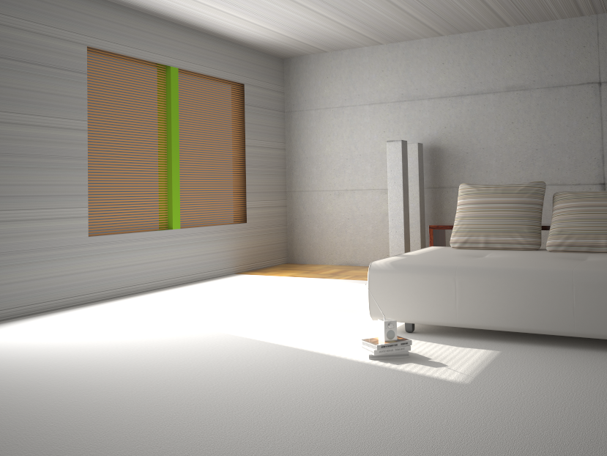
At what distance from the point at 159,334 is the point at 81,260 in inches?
73.9

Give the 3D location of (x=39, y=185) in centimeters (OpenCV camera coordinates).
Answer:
(-245, -40, 603)

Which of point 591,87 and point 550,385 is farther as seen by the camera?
point 591,87

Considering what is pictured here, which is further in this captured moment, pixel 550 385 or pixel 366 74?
pixel 366 74

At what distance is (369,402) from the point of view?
11.0ft

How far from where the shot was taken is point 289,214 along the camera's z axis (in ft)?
32.5

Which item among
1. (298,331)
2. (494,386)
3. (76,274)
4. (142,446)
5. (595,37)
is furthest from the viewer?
(595,37)

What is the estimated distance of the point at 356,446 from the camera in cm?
277

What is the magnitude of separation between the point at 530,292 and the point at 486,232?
1.44 m

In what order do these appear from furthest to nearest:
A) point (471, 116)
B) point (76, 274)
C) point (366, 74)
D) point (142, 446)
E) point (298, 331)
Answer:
point (366, 74), point (471, 116), point (76, 274), point (298, 331), point (142, 446)

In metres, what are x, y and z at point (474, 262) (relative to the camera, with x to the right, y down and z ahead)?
(1.25, 0.25, 4.76)

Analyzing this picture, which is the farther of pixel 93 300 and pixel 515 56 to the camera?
pixel 515 56

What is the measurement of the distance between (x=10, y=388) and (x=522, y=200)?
14.0ft

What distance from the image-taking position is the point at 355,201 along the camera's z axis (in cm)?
934

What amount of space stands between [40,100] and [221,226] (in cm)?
308

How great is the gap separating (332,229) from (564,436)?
268 inches

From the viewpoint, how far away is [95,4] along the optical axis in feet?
21.4

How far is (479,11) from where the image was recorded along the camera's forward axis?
738 cm

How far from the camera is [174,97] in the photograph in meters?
7.63

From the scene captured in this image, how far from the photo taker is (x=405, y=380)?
3.70m

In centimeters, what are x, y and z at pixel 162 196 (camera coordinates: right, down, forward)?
(-168, -38, 772)

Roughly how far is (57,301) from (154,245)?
1.39 meters

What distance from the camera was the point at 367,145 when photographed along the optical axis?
30.2 ft
